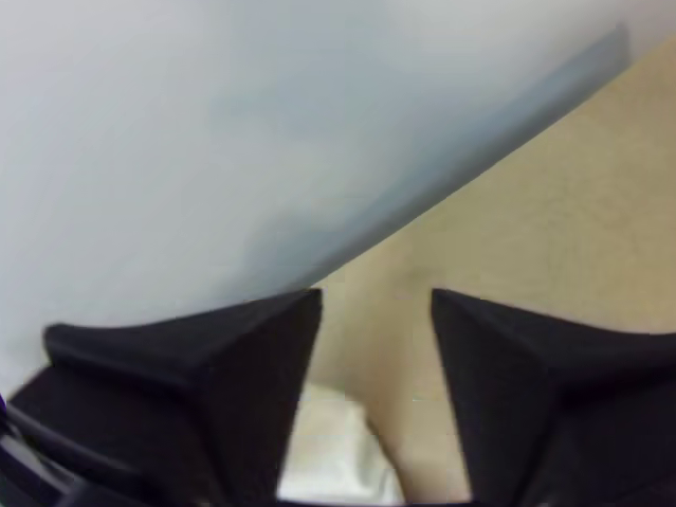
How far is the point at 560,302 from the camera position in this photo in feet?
0.642

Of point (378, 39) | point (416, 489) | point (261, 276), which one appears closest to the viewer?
point (378, 39)

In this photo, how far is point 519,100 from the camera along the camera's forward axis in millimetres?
262

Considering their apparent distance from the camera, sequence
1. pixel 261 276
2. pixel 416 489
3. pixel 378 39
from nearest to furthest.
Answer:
pixel 378 39, pixel 416 489, pixel 261 276

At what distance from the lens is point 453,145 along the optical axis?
11.21 inches

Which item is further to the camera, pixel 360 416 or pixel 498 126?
pixel 498 126

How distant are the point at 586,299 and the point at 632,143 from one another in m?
0.116

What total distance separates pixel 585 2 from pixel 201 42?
0.946 ft

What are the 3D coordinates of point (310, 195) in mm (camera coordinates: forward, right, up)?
(285, -22, 46)

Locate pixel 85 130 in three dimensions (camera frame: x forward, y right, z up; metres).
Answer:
(0.173, -0.157, 0.067)

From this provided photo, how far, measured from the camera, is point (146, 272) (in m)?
0.302

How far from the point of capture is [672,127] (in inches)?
6.41

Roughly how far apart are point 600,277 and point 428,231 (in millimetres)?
127

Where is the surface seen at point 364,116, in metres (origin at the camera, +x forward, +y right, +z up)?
(0.238, 0.017, 0.094)

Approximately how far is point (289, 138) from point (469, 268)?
0.150 m

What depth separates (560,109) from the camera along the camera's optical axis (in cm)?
28.4

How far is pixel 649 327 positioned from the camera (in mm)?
157

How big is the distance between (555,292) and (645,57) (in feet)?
0.684

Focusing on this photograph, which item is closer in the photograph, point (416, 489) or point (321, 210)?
point (416, 489)

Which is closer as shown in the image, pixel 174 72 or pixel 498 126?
pixel 174 72

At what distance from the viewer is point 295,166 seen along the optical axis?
256 mm

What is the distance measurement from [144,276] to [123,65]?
0.675ft

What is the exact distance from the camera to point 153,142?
0.657ft
